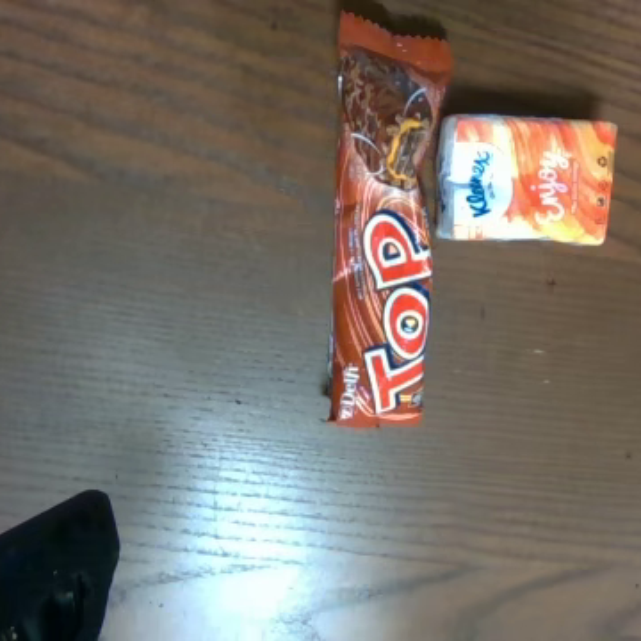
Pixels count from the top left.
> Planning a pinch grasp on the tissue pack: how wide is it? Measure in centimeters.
5.0
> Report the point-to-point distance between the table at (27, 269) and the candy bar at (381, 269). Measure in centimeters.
14.9
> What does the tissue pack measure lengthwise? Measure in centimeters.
7.5
